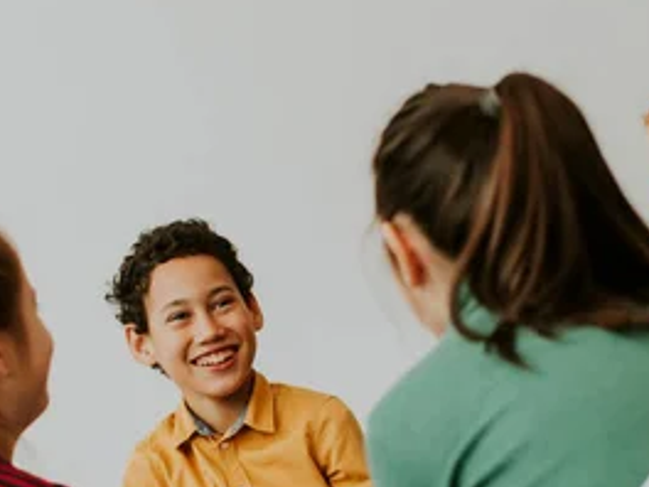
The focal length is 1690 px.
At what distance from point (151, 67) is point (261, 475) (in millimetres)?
1060

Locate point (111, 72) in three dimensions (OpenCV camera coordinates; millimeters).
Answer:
(-389, -312, 3138)

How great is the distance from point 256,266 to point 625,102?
0.90m

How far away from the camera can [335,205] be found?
3303 millimetres

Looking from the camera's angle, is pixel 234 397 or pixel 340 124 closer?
pixel 234 397

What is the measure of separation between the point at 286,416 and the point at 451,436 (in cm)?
111

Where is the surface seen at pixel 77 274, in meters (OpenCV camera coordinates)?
(-0.45, 0.06, 3.10)

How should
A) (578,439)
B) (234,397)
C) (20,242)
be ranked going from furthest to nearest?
(20,242) → (234,397) → (578,439)

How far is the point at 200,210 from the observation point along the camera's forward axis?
10.4 ft

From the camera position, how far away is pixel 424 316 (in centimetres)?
152

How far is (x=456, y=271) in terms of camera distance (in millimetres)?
1412

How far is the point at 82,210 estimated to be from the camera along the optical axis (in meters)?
3.11

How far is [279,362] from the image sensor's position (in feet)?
10.7

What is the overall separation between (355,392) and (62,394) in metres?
0.59

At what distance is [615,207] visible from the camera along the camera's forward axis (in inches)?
55.8

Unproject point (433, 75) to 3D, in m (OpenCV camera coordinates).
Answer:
(0.22, -0.33, 3.39)

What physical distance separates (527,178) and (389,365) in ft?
6.57

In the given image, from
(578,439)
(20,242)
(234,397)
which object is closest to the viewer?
(578,439)

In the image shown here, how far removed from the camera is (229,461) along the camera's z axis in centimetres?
238

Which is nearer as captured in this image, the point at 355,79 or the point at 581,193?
the point at 581,193

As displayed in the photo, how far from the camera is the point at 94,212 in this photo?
3.11 meters

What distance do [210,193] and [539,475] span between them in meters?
1.97

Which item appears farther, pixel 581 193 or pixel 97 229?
pixel 97 229
